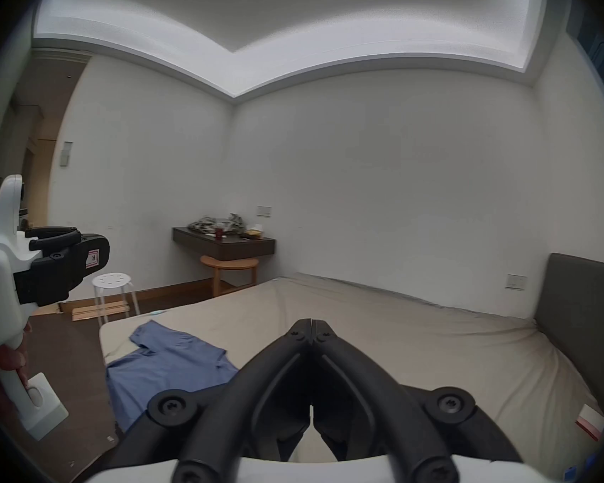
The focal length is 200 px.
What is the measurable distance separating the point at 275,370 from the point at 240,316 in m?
0.933

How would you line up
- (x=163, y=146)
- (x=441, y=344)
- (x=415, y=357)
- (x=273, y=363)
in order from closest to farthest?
(x=273, y=363)
(x=415, y=357)
(x=441, y=344)
(x=163, y=146)

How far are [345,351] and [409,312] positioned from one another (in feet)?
4.044

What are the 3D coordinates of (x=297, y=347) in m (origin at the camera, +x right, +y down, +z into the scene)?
(-0.002, 0.048, 0.083)

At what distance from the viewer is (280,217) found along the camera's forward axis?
1.859 meters

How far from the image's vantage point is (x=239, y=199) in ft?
7.047

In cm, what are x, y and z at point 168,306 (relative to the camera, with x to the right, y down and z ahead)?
(-133.8, 65.3, 167.3)

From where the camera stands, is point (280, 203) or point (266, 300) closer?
point (266, 300)

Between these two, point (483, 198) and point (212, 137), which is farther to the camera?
point (212, 137)

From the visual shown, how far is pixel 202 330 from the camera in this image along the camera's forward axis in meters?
0.728

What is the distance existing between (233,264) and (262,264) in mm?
629

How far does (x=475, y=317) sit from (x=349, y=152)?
1525mm

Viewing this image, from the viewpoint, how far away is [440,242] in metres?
1.169

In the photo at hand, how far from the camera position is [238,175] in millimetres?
2141

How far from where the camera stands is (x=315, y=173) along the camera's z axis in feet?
5.410

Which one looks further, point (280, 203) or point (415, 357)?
point (280, 203)

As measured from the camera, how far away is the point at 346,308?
3.618ft

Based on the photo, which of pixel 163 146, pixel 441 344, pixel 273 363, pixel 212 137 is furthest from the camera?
pixel 212 137

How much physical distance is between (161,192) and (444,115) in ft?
8.588

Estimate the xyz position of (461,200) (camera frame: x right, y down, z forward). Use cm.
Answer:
(108.1, -27.3, 106.9)

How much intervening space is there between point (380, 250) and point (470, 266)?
26.72 inches

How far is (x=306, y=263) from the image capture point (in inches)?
68.36

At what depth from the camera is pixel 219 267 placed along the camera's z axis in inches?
51.13
